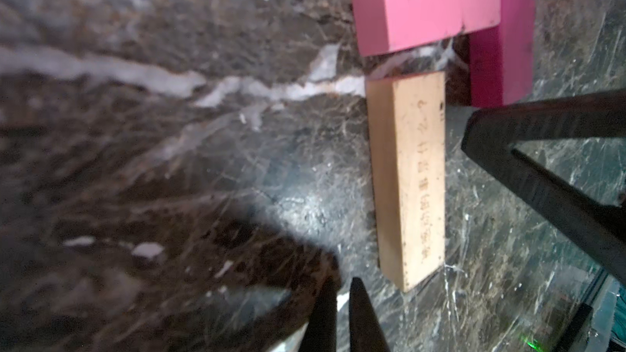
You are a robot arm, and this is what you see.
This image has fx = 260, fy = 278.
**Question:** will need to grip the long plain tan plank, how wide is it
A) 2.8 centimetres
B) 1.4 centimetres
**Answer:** A

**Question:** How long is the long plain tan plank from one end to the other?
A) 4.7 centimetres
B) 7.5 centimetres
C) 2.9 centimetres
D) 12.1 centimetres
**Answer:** B

